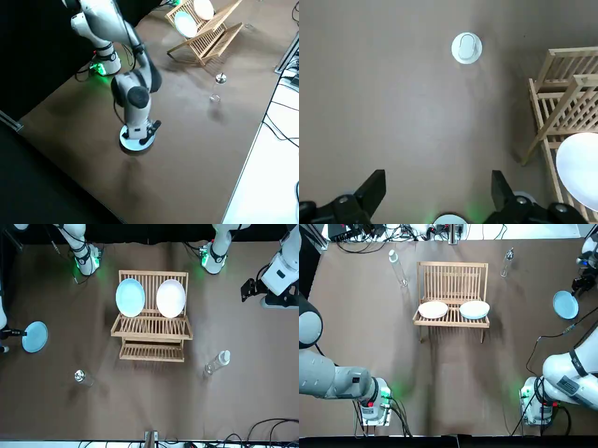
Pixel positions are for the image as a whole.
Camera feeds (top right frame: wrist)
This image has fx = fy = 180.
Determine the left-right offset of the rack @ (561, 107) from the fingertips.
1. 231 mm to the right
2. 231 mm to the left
1
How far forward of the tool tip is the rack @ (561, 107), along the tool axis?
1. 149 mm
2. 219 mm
2
